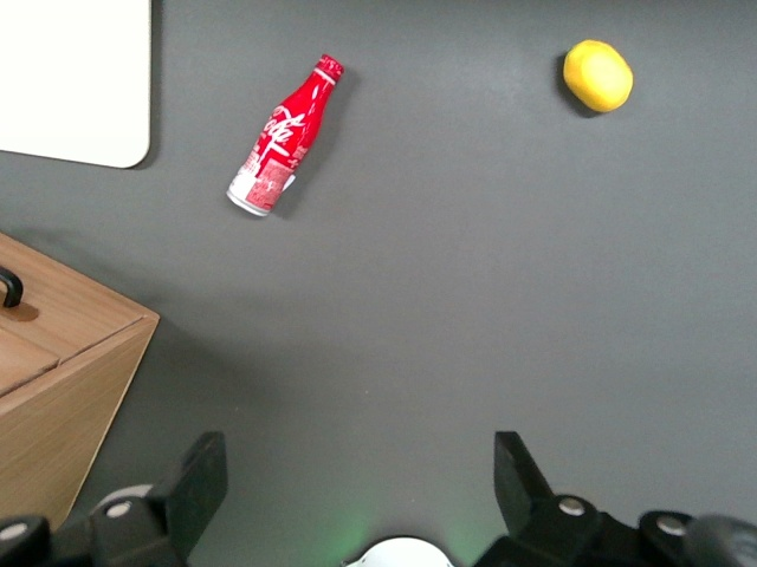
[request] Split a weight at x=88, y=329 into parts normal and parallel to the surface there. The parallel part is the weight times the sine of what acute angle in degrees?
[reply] 90 degrees
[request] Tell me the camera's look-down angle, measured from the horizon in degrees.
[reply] 76 degrees
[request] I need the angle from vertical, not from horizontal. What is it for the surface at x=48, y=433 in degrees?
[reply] 1 degree
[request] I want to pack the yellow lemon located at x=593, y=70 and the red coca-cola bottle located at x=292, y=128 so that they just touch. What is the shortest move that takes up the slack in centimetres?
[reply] 24 centimetres
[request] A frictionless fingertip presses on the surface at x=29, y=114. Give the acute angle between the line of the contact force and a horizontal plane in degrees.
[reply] 89 degrees
